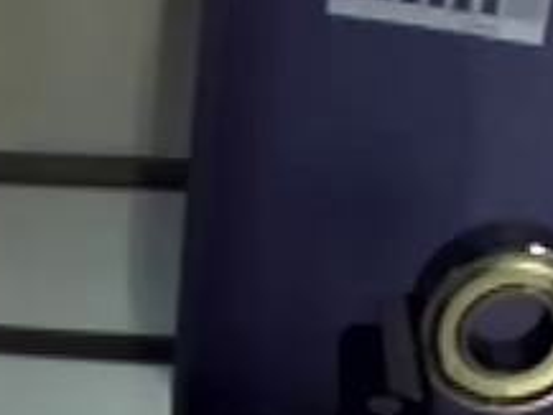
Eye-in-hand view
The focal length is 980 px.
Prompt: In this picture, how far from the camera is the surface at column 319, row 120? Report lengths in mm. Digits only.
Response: 228

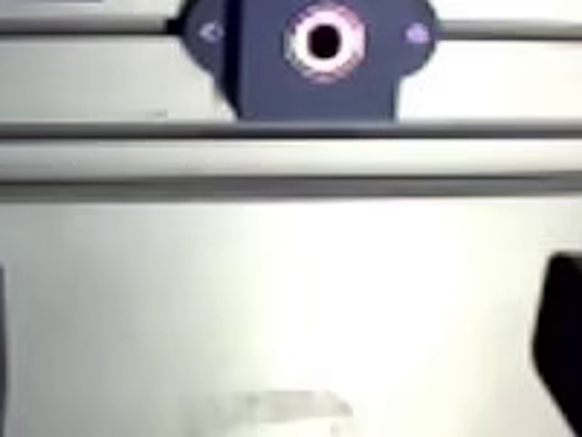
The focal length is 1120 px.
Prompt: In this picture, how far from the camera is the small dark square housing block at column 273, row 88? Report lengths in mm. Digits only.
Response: 490

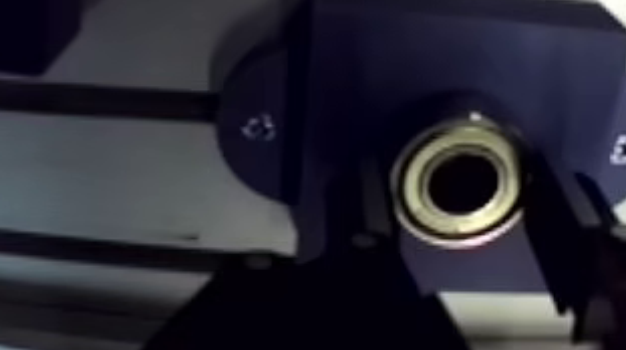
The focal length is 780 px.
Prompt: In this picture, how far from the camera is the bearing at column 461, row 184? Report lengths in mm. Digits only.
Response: 177

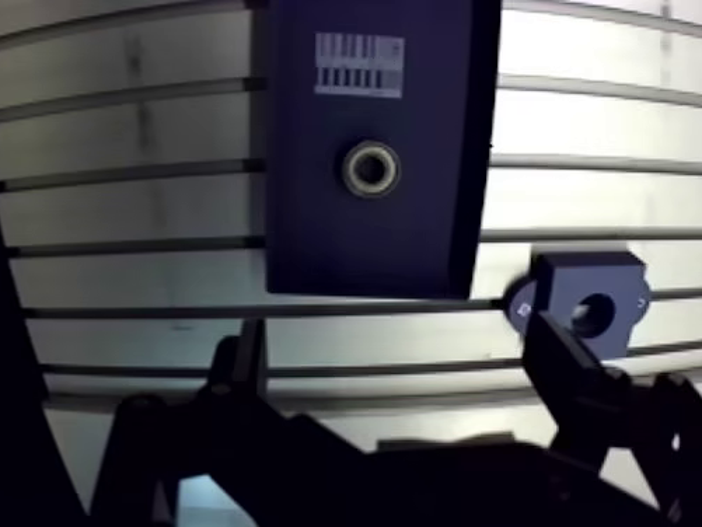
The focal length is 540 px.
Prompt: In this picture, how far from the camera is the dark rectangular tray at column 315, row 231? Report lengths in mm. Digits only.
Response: 332

